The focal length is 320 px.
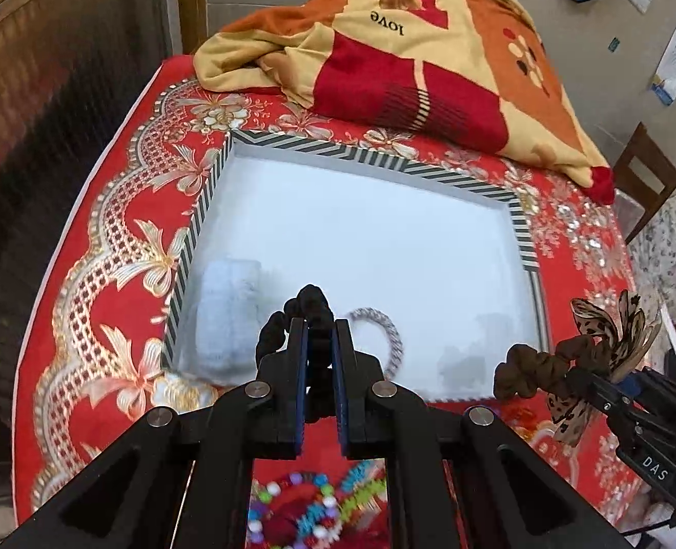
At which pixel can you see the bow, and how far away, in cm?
[570, 355], 15.2 cm

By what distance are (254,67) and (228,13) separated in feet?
1.26

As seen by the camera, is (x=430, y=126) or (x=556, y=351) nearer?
(x=556, y=351)

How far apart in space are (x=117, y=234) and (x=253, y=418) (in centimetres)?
26.0

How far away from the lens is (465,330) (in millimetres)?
278

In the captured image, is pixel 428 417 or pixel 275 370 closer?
pixel 428 417

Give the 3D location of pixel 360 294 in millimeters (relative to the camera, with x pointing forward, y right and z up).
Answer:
(269, 19, -17)

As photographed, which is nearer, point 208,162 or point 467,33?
point 208,162

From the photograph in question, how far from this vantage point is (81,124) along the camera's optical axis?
0.31 m

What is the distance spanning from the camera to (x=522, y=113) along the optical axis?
386mm

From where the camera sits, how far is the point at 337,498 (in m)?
0.19

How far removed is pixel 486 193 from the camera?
33.5 centimetres

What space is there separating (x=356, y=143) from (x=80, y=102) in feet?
1.35

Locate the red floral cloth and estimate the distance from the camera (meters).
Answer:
(116, 227), 0.242 meters

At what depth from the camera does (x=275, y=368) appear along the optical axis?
3.47 inches

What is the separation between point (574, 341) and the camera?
0.513ft

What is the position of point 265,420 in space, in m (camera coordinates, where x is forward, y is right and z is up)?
(0.069, -0.017, -0.036)

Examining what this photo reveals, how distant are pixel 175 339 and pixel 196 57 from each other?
0.36 meters

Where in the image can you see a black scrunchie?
(306, 314)

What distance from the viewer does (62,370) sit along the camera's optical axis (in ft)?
0.59
